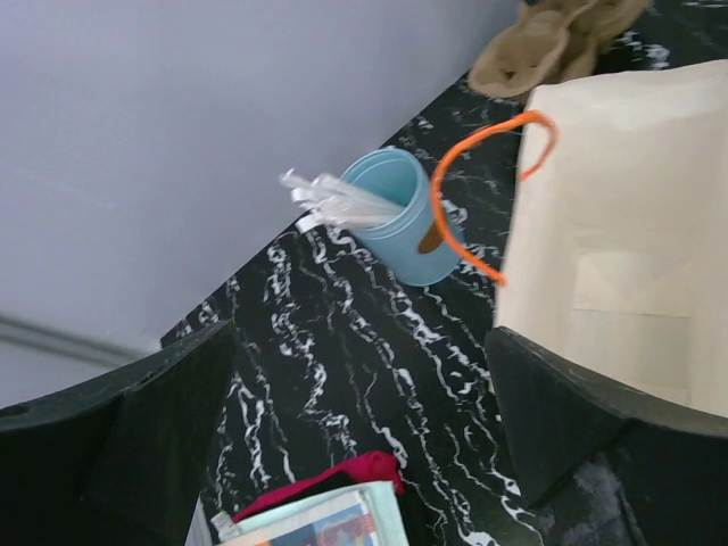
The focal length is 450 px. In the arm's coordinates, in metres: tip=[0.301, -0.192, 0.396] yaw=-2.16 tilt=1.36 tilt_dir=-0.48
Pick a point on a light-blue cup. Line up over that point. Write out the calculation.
Light-blue cup: pixel (390, 171)
Where the gripper would land: (529, 447)
Error right in the image ≈ -0.096 m
Error up in the image ≈ 0.302 m
Image right, in the arm's axes = (cos(yaw), sin(yaw)) = (cos(-2.16), sin(-2.16)) = (-0.556, -0.831)
Image up, in the arm's axes = (-sin(yaw), cos(yaw)) = (0.831, -0.556)
Move = error right * image right + error up * image up = -0.096 * (-0.556, -0.831) + 0.302 * (0.831, -0.556) = (0.304, -0.088) m
Goal = tip + move = (0.301, -0.192) + (0.304, -0.088) = (0.605, -0.280) m
Distance to move = sqrt(0.304^2 + (-0.088)^2) = 0.316 m
Lined up already (within 0.02 m)? 0.316 >= 0.02, so no
